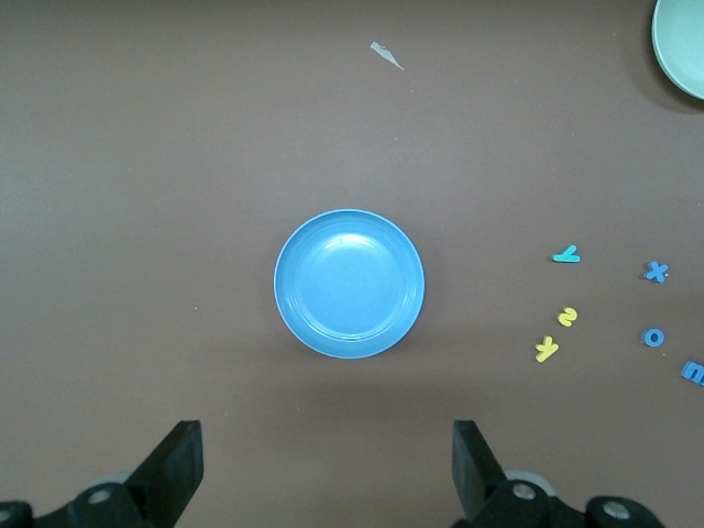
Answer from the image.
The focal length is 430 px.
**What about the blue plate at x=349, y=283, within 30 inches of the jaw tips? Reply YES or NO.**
YES

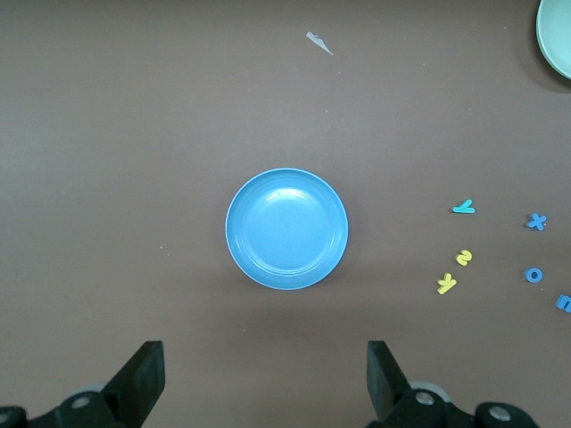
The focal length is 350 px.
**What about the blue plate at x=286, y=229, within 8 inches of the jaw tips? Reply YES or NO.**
NO

